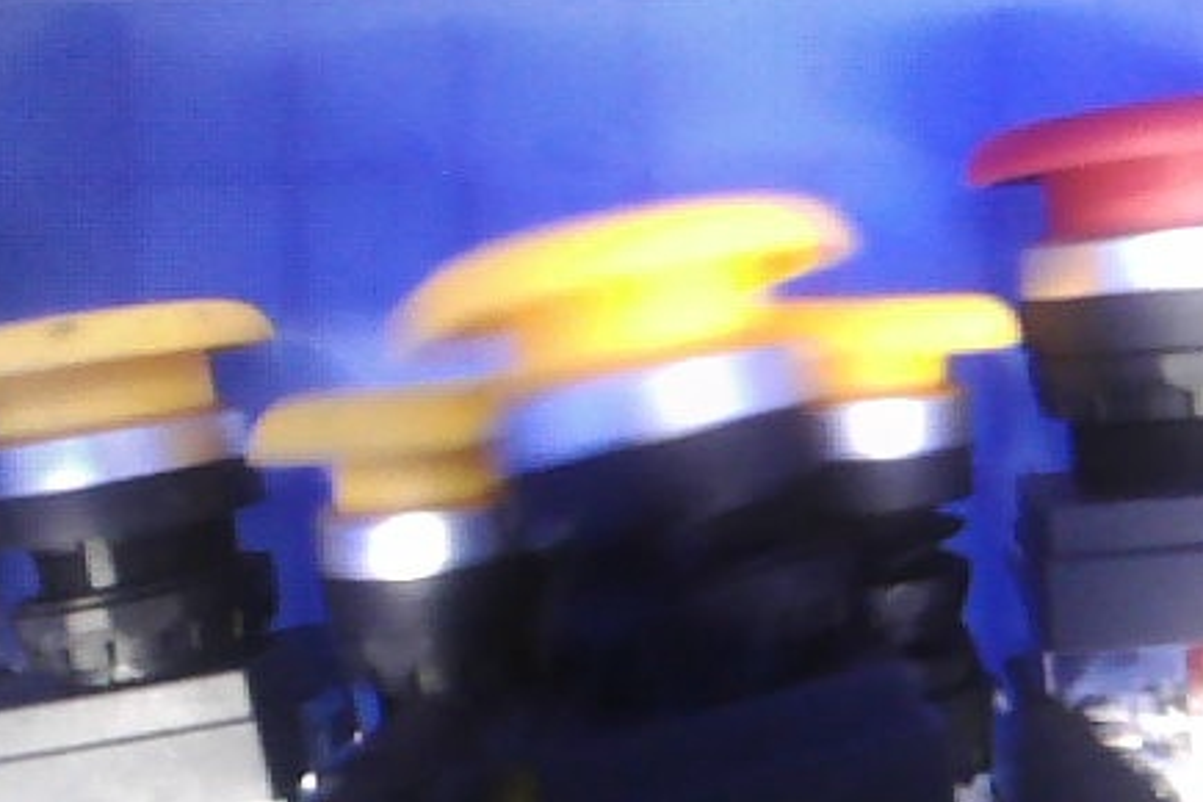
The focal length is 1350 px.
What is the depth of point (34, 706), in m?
0.14
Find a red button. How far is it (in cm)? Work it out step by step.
Location: (1138, 167)
Edge pixels: (1159, 100), (1175, 226)
Size in pixels = sqrt((1175 - 1159)^2 + (226 - 100)^2) = 127 px
Actual size: about 1.2 cm
Depth = focal length * actual size / size in pixels = 1350 * 1.2 / 127 = 12.8 cm
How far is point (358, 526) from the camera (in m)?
0.14
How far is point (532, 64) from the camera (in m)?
0.17
